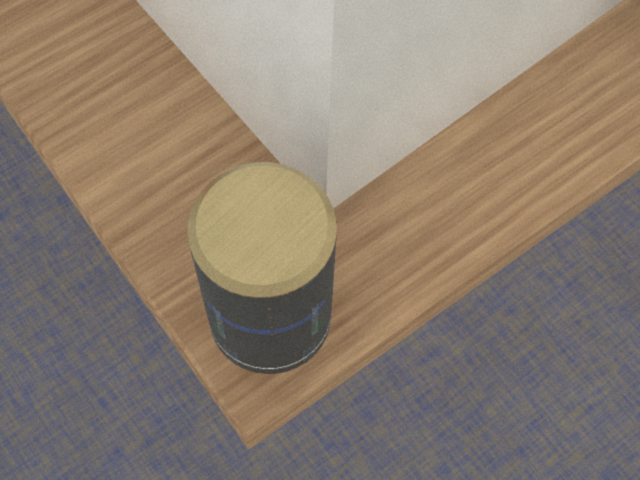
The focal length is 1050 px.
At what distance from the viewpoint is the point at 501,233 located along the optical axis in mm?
594

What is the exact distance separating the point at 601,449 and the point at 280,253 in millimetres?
859

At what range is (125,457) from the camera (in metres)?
1.20

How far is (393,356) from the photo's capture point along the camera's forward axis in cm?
124.8

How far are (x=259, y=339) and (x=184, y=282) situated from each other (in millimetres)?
93

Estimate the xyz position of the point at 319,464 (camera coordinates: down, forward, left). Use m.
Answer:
(0.257, 1.194, 0.001)

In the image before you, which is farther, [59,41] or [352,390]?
[352,390]

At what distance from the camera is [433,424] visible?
3.986ft

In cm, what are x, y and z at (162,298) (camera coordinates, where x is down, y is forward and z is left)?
(3.2, 57.5, 8.7)

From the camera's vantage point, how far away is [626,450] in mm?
1205

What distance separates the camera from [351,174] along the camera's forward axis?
22.71 inches

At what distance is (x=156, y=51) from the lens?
25.24 inches

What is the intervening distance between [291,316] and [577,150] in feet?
0.76

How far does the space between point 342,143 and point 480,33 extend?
9.4cm

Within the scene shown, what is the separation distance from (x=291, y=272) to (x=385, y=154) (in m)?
0.16

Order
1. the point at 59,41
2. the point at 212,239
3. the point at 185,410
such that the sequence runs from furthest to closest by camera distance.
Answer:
the point at 185,410 → the point at 59,41 → the point at 212,239

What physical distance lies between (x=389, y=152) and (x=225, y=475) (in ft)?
2.27

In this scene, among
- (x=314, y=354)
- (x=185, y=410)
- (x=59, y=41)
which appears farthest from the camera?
(x=185, y=410)

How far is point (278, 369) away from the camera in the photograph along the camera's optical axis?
1.794 feet

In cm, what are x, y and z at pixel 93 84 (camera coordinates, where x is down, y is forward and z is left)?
(-9.4, 63.1, 13.7)

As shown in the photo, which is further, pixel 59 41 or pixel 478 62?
pixel 59 41

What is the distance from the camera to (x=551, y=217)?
0.60 metres
